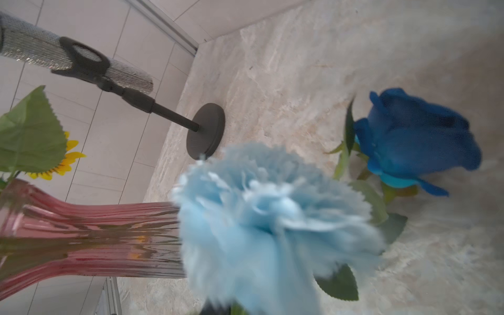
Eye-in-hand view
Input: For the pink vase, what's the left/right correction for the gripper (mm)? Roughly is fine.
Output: 175 millimeters left.
